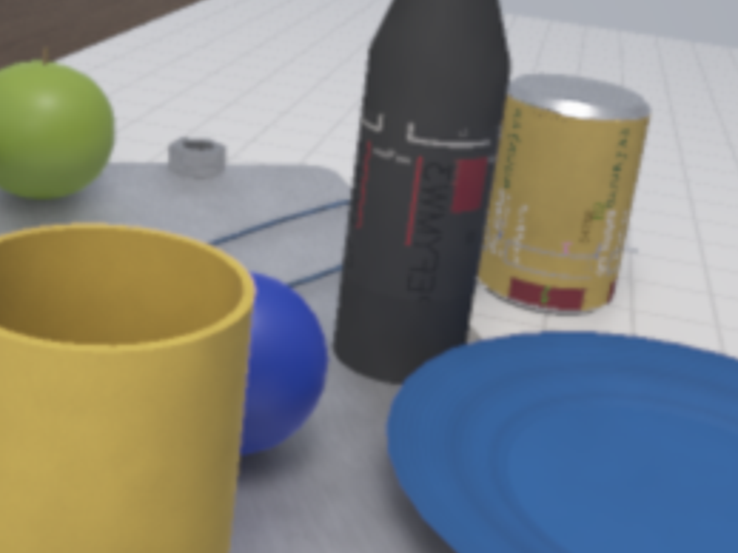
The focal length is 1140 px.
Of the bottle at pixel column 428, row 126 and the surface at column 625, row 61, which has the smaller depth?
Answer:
bottle at pixel column 428, row 126
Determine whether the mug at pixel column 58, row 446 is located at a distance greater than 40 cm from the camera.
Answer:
No
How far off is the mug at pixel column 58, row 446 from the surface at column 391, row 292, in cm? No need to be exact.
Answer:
22
